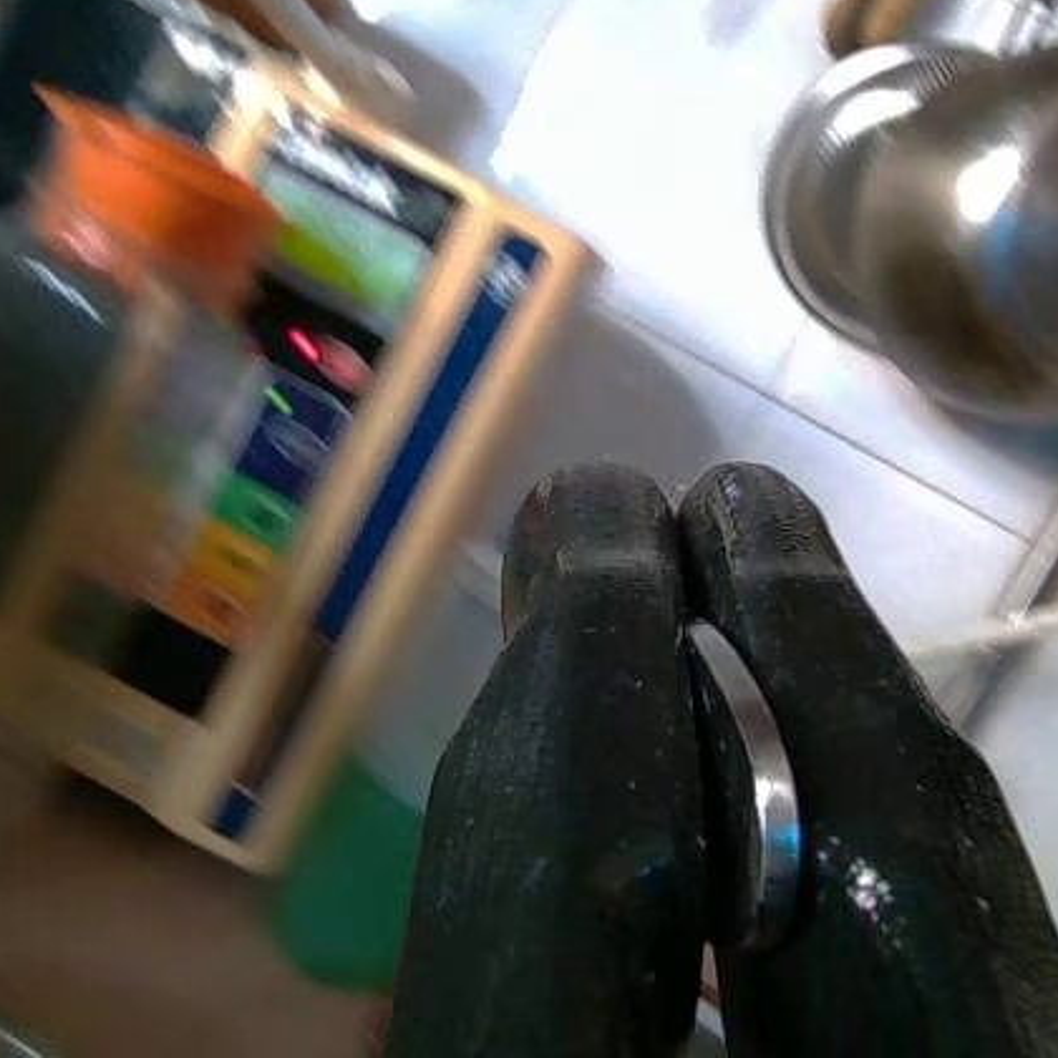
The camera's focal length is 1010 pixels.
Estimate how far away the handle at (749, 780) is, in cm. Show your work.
Actual size ≈ 1.9 cm
Edges: (737, 649), (765, 948)
Apparent size = √((765 − 737)² + (948 − 649)²) = 300 px
Depth = focal length × actual size ÷ apparent size = 1010 × 1.9 ÷ 300 = 6.4 cm
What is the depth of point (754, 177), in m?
0.538
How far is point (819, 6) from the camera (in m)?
0.529
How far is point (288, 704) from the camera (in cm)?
37.4
